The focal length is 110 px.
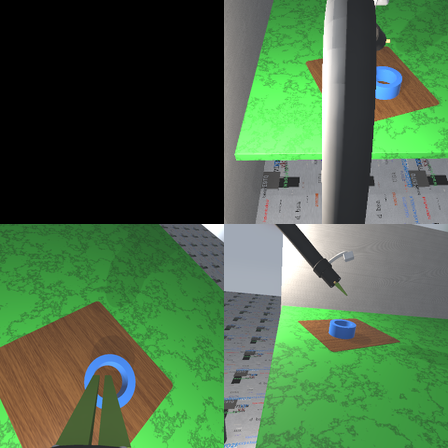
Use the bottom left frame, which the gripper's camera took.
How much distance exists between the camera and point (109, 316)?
14.14 inches

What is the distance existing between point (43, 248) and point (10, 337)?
0.403m

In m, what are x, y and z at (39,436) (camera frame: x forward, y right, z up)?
(0.210, -0.140, -0.194)

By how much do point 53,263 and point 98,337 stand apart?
35.4 centimetres

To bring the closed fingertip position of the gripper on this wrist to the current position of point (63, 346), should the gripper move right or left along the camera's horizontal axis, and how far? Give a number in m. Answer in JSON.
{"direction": "left", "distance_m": 0.120}

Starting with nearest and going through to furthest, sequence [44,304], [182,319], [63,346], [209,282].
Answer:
1. [63,346]
2. [44,304]
3. [182,319]
4. [209,282]

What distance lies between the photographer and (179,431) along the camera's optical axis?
10.12 inches

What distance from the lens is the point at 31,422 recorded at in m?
0.217

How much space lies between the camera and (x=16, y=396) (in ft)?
0.753

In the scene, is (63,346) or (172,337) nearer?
(63,346)

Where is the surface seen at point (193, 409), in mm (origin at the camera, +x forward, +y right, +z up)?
(284, 212, -191)

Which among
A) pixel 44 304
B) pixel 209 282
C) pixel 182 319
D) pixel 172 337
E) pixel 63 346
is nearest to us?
pixel 63 346

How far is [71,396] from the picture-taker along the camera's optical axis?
247 millimetres

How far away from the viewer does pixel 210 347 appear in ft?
1.253

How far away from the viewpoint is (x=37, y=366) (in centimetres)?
26.0

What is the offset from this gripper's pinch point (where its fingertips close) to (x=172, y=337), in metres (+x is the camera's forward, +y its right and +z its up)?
(0.245, 0.217, 0.042)

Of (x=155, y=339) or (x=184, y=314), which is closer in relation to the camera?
(x=155, y=339)

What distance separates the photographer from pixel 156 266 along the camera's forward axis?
1.780 ft

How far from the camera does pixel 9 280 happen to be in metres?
0.352

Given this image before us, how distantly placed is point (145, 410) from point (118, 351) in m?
0.158

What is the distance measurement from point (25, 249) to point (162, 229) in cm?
85.6

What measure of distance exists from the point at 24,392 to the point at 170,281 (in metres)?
0.656

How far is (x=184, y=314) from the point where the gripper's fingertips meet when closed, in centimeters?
44.6

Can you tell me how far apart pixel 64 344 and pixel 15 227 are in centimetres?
60.3

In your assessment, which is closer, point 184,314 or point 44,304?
point 44,304

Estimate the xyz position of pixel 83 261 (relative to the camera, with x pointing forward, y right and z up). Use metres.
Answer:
(0.458, -0.120, 0.314)
